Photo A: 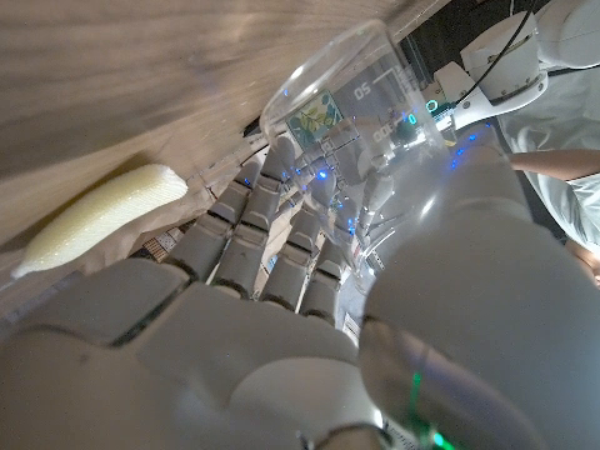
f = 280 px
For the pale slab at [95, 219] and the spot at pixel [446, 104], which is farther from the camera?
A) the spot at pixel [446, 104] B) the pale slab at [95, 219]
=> A)
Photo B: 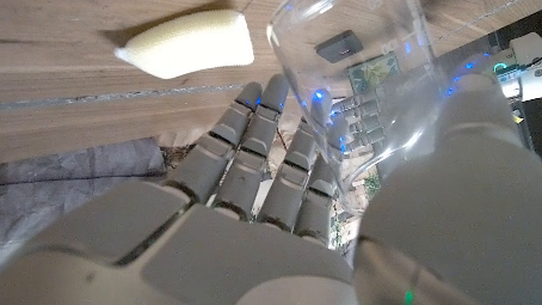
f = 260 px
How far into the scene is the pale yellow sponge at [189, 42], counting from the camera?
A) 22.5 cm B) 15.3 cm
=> A)
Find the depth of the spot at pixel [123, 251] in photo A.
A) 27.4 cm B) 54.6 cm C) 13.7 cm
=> B)
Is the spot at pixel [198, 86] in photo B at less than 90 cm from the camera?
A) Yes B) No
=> A)
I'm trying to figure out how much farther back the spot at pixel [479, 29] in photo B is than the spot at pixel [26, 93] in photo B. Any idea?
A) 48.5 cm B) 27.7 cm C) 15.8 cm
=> B)
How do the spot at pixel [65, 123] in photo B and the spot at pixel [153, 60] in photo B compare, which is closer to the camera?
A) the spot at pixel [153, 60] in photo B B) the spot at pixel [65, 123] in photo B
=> A)
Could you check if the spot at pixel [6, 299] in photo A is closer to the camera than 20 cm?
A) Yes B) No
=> B)
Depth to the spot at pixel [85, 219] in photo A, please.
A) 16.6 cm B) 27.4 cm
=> A)
